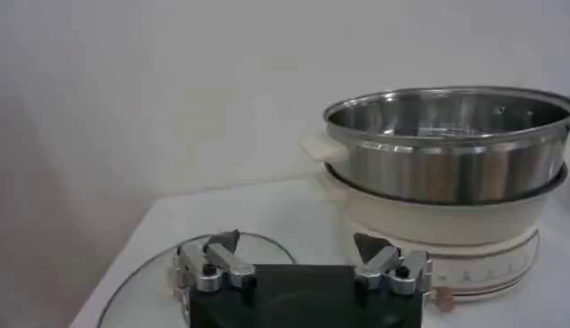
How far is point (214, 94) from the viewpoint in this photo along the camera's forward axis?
2.206 ft

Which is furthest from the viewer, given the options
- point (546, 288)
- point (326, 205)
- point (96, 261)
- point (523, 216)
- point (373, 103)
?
point (96, 261)

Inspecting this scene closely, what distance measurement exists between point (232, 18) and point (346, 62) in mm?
266

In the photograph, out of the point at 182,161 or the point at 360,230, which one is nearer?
the point at 360,230

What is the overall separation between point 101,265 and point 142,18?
68.2 cm

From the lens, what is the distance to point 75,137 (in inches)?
27.47

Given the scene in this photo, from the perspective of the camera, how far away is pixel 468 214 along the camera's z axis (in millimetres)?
300

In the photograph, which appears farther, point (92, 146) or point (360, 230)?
point (92, 146)

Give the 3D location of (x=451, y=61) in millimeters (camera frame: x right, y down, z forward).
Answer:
(380, -233, 660)

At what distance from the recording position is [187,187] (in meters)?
0.759

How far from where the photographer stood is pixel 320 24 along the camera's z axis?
624 mm

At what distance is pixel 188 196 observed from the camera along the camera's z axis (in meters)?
0.744

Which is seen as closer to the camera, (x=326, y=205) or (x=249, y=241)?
(x=249, y=241)

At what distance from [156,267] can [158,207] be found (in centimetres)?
24.9

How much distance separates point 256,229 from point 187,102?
0.335 metres

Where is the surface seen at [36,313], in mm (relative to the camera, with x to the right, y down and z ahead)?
(-768, 463, 910)

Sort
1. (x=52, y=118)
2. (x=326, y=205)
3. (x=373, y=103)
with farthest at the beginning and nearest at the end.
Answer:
(x=52, y=118)
(x=326, y=205)
(x=373, y=103)

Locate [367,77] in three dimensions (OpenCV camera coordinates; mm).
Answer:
(192, -199, 669)

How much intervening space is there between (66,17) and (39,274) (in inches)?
28.42

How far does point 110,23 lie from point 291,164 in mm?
501

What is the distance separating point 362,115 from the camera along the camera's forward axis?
502 millimetres

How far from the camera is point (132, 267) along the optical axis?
0.514m

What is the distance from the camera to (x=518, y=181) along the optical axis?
285 millimetres
